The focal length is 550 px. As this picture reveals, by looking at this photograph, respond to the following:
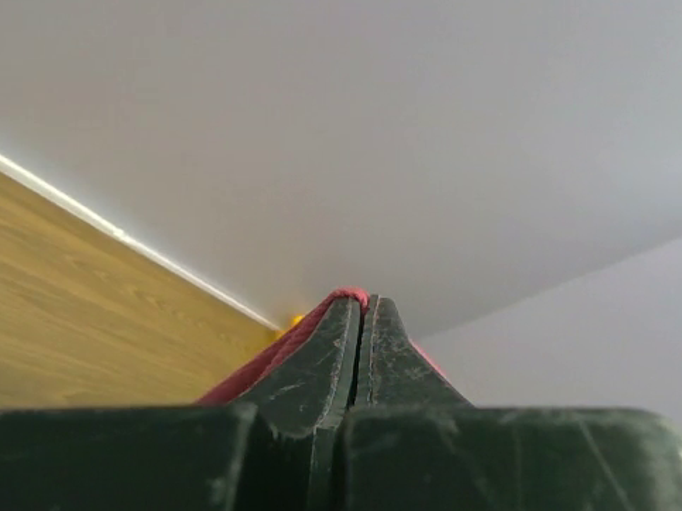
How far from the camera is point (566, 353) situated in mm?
926

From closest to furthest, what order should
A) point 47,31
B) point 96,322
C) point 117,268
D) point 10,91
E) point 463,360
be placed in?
point 47,31 → point 10,91 → point 96,322 → point 117,268 → point 463,360

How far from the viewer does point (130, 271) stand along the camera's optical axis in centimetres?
79.3

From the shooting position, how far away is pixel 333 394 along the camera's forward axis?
83mm

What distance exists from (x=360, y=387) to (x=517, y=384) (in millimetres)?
945

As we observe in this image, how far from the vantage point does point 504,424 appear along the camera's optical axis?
33 mm

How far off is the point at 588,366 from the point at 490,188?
1.190 ft

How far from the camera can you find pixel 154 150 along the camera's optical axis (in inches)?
27.68

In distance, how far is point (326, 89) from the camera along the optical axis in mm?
644

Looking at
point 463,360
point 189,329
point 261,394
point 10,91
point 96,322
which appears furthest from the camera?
point 463,360

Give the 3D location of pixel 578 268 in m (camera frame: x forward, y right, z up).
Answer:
(0.949, 0.422, -0.024)

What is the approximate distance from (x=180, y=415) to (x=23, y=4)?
651 millimetres

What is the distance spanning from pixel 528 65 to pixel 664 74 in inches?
7.02

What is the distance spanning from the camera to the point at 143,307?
2.580 ft

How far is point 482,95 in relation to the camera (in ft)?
2.164

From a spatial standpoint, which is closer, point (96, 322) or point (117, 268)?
point (96, 322)

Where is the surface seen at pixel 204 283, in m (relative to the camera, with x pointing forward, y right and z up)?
(0.905, -0.217, -0.044)

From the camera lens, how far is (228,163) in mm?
725

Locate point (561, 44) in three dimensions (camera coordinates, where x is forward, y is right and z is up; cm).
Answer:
(60.8, 25.2, 24.2)

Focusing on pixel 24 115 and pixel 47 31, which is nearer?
pixel 47 31

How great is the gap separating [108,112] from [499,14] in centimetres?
45.5

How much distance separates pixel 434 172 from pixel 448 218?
3.89 inches
